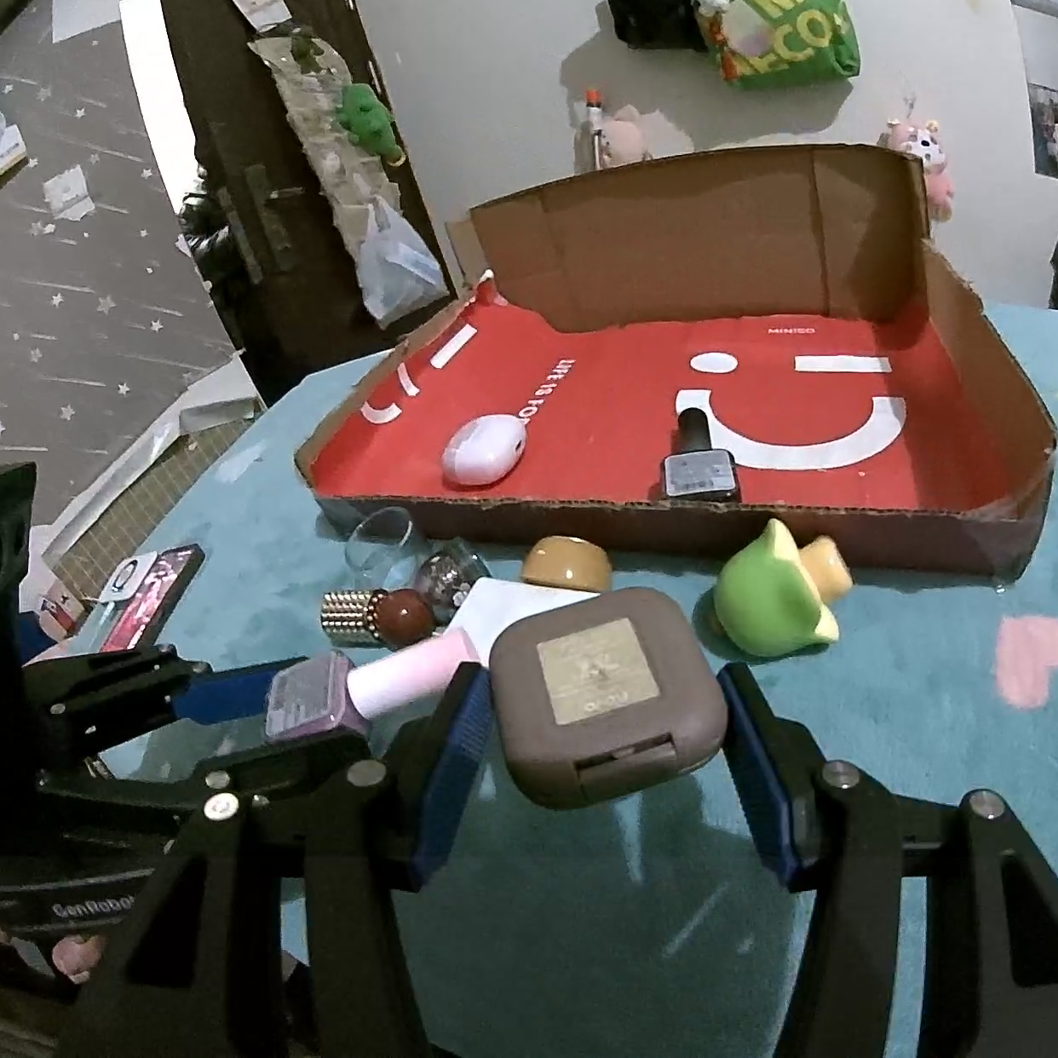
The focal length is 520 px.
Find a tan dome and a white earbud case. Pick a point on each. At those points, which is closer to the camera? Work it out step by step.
Tan dome: pixel (566, 565), depth: about 19.4 cm
White earbud case: pixel (485, 450), depth: about 27.9 cm
Compare the depths: 19.4 < 27.9
Answer: tan dome
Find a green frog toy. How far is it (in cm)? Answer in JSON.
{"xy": [771, 603], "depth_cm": 16.0}
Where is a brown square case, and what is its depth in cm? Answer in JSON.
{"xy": [609, 710], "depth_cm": 10.2}
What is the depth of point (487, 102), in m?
1.04
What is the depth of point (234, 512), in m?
0.38
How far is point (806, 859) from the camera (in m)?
0.06
